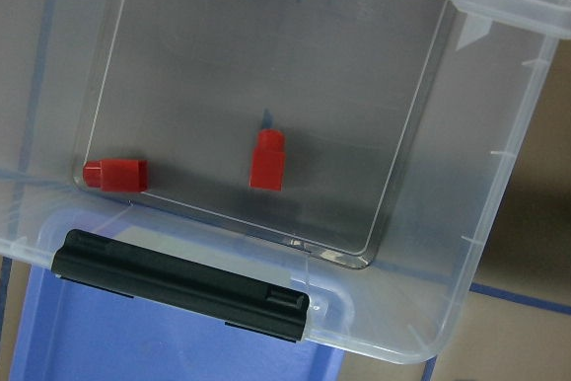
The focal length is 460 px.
Q1. I need to know whether the red block located at <106, 174> is narrow enough for fingers that open to 0.62 in. Is it?
A1. no

Q2. Right or left? Which way must the red block located at <106, 174> be moved for it to appear horizontally centred in the photo?
A2. right

